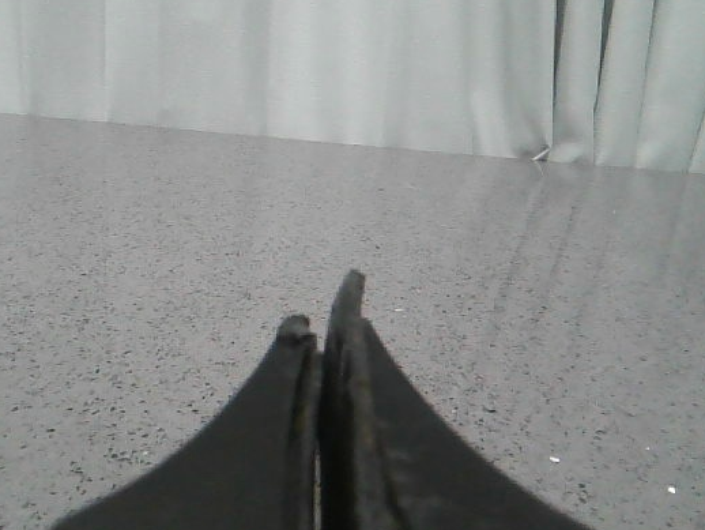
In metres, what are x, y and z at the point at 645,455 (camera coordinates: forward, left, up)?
(0.288, -0.121, -0.078)

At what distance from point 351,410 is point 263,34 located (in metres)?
0.705

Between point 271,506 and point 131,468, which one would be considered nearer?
point 271,506

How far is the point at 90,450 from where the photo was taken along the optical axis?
0.831 ft

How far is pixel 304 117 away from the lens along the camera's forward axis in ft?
2.531

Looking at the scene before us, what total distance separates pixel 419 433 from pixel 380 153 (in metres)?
0.693

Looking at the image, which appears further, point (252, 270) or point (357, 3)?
point (357, 3)

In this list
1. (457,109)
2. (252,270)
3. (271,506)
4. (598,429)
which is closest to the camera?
(271,506)

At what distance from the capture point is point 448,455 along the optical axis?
0.255ft

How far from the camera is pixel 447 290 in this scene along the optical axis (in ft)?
1.387

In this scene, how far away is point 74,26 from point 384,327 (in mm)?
550

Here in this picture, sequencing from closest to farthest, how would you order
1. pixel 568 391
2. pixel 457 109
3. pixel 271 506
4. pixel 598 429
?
pixel 271 506 → pixel 598 429 → pixel 568 391 → pixel 457 109

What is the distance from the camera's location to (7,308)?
343 mm

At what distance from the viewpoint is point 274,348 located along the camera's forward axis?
0.361 feet

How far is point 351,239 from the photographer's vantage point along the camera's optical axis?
48.9 cm

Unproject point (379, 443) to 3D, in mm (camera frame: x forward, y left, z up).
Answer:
(78, -3, -20)

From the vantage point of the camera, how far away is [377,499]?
0.232ft

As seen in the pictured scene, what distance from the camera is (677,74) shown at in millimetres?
780

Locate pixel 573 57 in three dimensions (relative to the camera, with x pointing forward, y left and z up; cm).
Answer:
(75.6, -25.2, 23.6)

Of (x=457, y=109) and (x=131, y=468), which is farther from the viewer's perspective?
(x=457, y=109)

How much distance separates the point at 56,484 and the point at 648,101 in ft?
2.524

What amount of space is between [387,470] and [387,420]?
0.038ft

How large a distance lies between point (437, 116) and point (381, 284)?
0.413 meters
